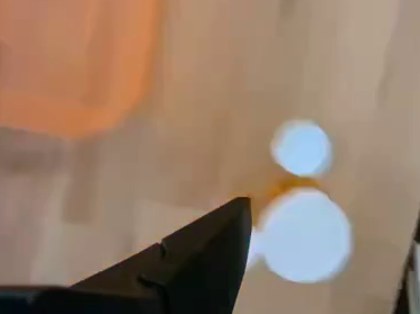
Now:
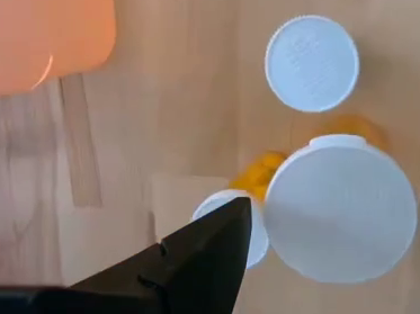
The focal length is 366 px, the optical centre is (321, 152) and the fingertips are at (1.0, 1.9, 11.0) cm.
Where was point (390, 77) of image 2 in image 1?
[343, 159]
